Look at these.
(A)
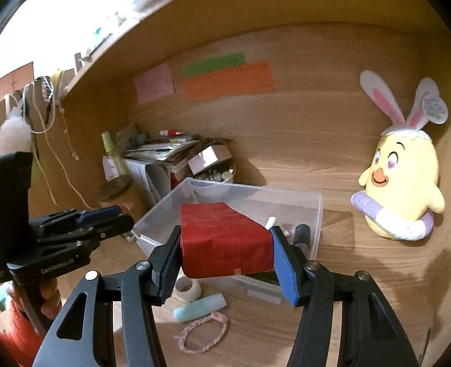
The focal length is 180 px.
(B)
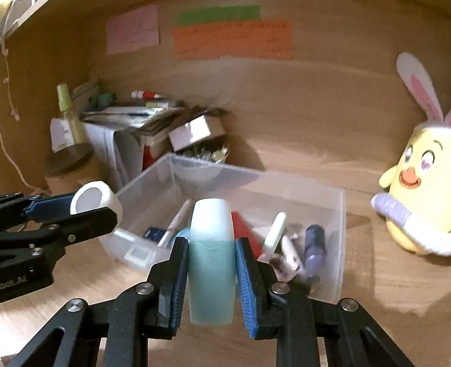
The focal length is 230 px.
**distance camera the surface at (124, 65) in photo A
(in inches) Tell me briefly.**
Estimated at 11.6 in.

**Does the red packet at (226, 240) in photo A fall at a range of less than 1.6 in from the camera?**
Nope

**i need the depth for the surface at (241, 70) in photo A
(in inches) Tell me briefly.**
I'd estimate 12.3 in.

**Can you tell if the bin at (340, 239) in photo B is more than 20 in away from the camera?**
Nope

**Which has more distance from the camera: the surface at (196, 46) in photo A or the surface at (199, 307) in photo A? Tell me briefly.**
The surface at (196, 46) in photo A lies farther out.

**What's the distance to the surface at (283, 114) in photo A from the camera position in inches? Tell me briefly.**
Maybe 12.9 in.

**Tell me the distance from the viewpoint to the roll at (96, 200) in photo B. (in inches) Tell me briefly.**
Somewhere near 6.2 in.

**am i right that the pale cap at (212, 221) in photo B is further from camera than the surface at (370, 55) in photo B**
Nope

